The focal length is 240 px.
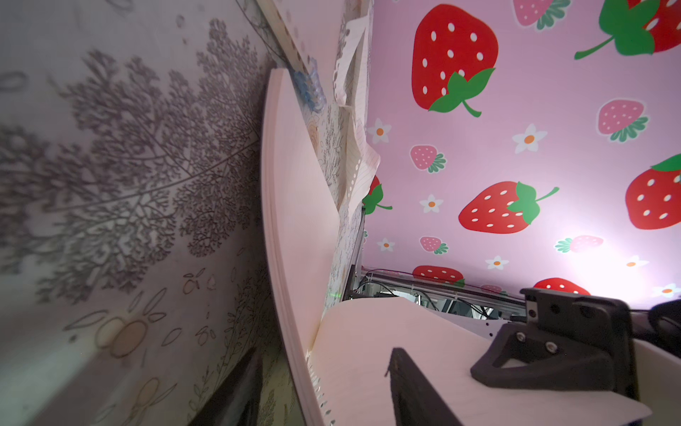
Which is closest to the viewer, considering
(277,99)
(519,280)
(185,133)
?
(185,133)

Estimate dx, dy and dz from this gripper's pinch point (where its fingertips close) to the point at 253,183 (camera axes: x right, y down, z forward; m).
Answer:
(-0.041, -0.069, 0.030)

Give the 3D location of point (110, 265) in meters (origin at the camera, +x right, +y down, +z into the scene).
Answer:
(-0.060, 0.011, 0.064)

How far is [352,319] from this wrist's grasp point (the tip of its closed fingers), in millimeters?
188

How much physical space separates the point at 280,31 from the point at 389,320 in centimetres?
25.1

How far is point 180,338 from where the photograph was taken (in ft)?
0.303

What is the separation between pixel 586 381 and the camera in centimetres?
15.8

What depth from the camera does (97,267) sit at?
0.061 meters

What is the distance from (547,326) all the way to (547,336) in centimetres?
1.1

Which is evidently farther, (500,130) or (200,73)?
(500,130)

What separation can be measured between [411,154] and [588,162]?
0.370 m

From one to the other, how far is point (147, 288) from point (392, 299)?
0.881 ft

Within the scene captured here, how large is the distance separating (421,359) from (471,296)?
2.408ft

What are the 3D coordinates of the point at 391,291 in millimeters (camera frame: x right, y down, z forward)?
(210, 236, 843)

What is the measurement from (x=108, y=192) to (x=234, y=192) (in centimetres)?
5.3

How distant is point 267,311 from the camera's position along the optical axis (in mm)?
165

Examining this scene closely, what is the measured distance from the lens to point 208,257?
10.1 cm

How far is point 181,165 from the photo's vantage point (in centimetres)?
8.2

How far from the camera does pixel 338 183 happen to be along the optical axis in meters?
0.320

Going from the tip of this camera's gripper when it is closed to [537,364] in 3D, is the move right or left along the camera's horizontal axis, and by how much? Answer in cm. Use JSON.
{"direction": "right", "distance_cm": 14.8}

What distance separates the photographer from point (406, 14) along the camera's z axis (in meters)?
0.467

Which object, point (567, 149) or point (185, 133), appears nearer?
point (185, 133)

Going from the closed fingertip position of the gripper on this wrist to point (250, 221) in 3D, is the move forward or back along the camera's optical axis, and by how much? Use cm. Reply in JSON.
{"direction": "forward", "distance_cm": 3.3}

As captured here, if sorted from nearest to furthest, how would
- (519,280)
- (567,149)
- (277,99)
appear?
1. (277,99)
2. (567,149)
3. (519,280)

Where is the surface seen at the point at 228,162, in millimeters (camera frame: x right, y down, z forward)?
(-45, -24, 104)

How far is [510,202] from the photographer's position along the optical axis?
616mm

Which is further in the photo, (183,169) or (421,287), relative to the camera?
(421,287)
